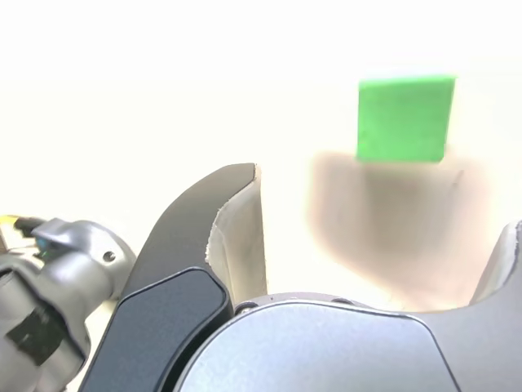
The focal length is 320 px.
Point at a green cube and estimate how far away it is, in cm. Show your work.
Position in the image: (404, 118)
Opposite edges: (357, 117), (448, 119)
Span in pixels = √((448 - 357)² + (119 - 117)²) = 91 px
Physical span ≈ 3.9 cm
Distance = focal length · physical span / span in pixels = 320 · 3.9 / 91 = 13.7 cm
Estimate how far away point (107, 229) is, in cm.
31.9
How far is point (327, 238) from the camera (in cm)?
24.0
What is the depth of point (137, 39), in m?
0.218
